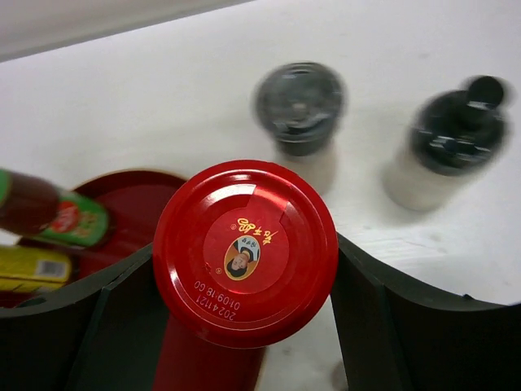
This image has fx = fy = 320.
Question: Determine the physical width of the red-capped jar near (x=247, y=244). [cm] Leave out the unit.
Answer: 6.3

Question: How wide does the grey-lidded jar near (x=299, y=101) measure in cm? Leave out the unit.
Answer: 5.9

